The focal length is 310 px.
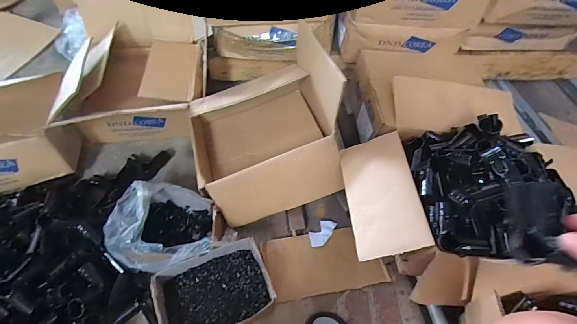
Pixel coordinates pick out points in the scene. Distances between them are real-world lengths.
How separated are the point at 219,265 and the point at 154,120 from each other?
43.9cm

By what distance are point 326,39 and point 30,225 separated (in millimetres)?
807

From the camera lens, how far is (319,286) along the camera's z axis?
69.4 cm

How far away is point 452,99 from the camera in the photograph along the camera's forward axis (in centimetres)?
75.5

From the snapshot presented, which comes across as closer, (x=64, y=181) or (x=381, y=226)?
(x=381, y=226)

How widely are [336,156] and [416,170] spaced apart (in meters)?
0.174

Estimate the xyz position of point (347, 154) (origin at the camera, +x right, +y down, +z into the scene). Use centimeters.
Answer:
(13.5, -1.7, 70.8)

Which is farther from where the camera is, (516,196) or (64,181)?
(64,181)

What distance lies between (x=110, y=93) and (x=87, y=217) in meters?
0.396

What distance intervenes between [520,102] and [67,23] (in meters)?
1.646

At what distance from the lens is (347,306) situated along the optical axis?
0.681 meters

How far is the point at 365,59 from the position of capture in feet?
2.701

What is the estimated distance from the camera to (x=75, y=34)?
1157 millimetres

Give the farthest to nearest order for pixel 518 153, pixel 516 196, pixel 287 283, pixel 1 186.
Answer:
1. pixel 1 186
2. pixel 287 283
3. pixel 518 153
4. pixel 516 196

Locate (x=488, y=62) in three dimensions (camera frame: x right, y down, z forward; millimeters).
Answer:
(632, -314, 983)

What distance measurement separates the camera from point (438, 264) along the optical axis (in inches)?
20.81

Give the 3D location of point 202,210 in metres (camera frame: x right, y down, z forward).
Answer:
(-0.218, 0.124, 0.788)

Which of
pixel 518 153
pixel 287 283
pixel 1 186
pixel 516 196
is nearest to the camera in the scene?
pixel 516 196

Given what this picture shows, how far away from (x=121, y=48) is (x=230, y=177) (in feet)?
1.867

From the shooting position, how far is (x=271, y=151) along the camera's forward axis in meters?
0.868

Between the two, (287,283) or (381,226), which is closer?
(381,226)

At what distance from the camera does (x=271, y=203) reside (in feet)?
2.449

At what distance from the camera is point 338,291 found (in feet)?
2.287
